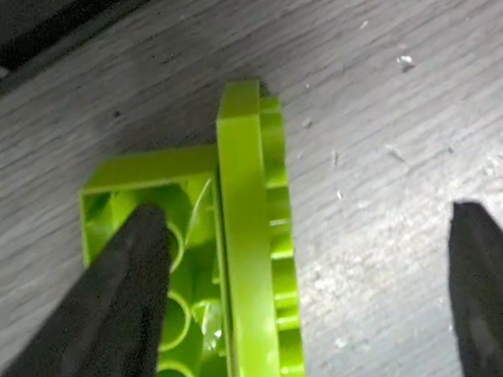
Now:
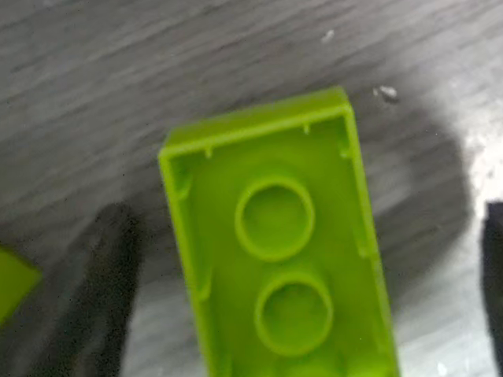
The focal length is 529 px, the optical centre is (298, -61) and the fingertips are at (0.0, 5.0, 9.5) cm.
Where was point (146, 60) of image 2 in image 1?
[246, 50]
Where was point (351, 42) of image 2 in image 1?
[379, 27]
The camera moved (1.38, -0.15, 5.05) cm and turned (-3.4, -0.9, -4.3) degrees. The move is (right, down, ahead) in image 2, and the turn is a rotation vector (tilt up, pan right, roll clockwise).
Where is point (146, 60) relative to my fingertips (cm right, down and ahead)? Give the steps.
Match in image 1: (246, 50)
Lens distortion: small
Without the rotation = (246, 50) rotated by (3.4, 0.9, 4.3) degrees = (248, 14)
Disparity in x = 248 - 146 = 102 px
Pixels from centre = 248 - 298 = -50 px
Depth = (focal length * move right - pixels from centre * move ahead) / disparity = (529 * 1.38 - (-50) * 5.05) / 102 = (730.02 - (-252.5)) / 102 = 982.52 / 102 = 9.6 cm
Right of the camera = (x - centre x) * depth / focal length = (146 - 298) * 9.6 / 529 = -2.8 cm
Down from the camera = (y - centre y) * depth / focal length = (60 - (-61)) * 9.6 / 529 = 2.2 cm
Offset = (right, down, depth) - fingertips = (-2.8, 2.2, 9.6) - (0.0, 5.0, 9.5) = (-2.8, -2.8, 0.1) cm
Would the fingertips close on that exact spot? no
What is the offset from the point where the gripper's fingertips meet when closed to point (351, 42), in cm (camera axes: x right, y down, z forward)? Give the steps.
Match in image 1: (379, 27)
Lens distortion: small
Without the rotation = (379, 27) rotated by (3.4, 0.9, 4.3) degrees = (381, 1)
Disparity in y = 1 - 42 = -41 px
Pixels from centre = 1 - (-61) = 62 px
Depth = (focal length * move down - pixels from centre * move ahead) / disparity = (529 * (-0.15) - 62 * 5.05) / (-41) = (-79.35 - 313.1) / (-41) = -392.45 / (-41) = 9.6 cm
Right of the camera: about 1.0 cm
Down from the camera: about 1.7 cm
Offset = (right, down, depth) - fingertips = (1.0, 1.7, 9.6) - (0.0, 5.0, 9.5) = (1.0, -3.3, 0.1) cm
Would the fingertips close on that exact spot? no
